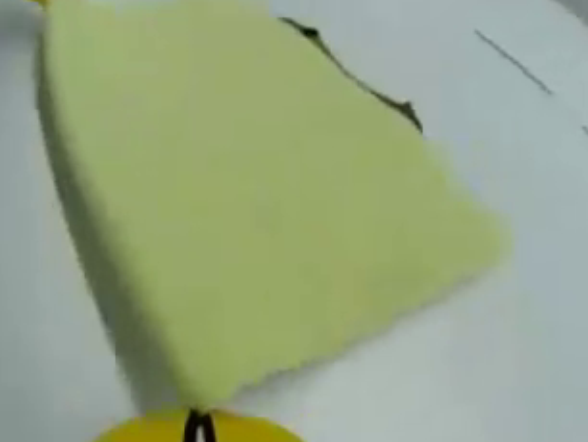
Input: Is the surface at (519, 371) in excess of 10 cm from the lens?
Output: Yes.
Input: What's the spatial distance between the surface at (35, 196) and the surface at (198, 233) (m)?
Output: ~0.097 m.
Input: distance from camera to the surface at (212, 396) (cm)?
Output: ~14.0 cm.
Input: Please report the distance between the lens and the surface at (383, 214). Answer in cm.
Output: ~21.1 cm.
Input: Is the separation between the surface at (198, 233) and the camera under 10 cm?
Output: No.
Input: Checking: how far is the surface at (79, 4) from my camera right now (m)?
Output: ~0.323 m.
